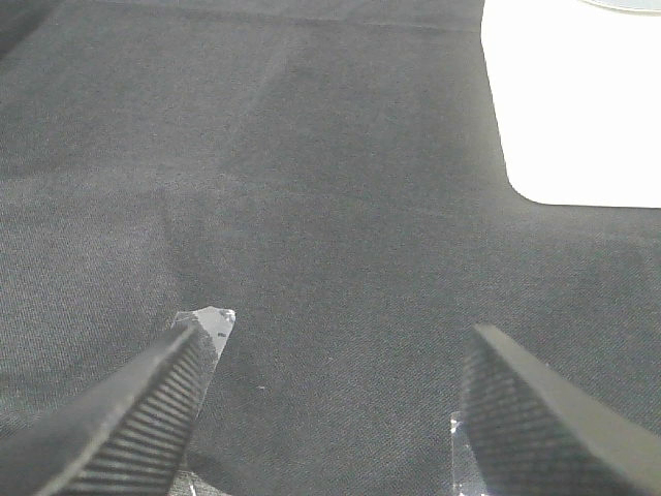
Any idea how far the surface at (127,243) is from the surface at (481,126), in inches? about 13.8 inches
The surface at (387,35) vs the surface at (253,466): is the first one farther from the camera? yes
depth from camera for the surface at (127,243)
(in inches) about 17.3 inches
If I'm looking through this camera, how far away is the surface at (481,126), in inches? about 20.4 inches
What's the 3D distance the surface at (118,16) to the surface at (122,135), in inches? about 9.6 inches
